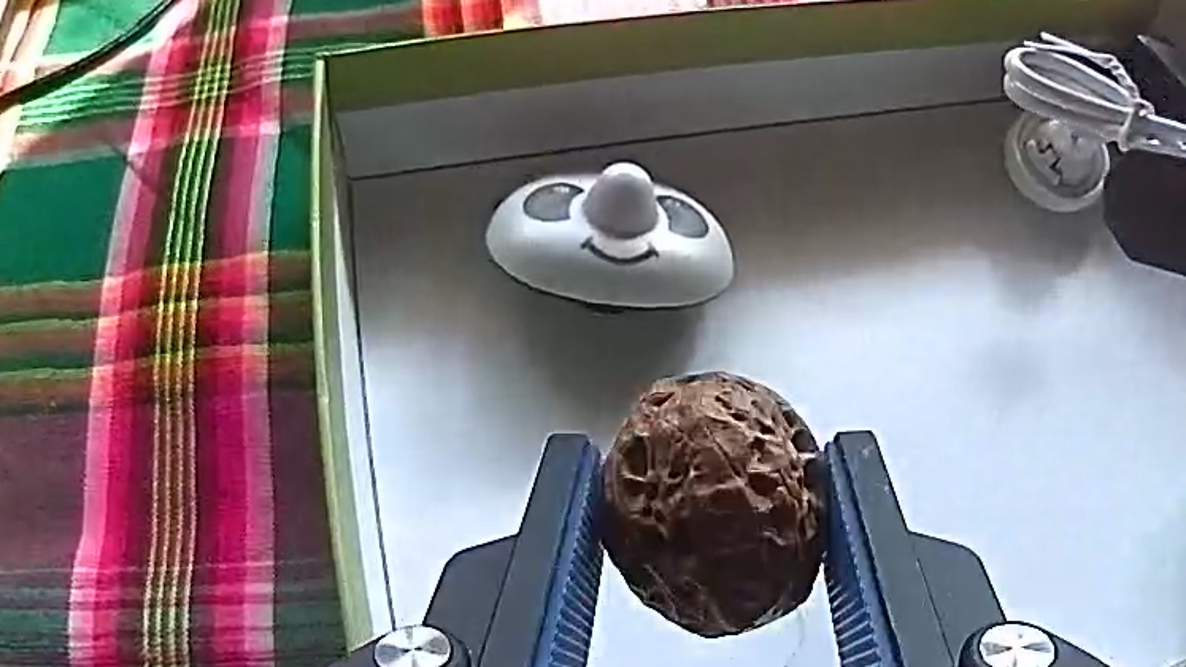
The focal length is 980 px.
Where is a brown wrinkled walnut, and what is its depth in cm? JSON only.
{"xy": [710, 521], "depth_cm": 10.2}
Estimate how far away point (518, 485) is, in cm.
16.1
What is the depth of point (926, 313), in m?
0.20
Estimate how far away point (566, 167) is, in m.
0.21
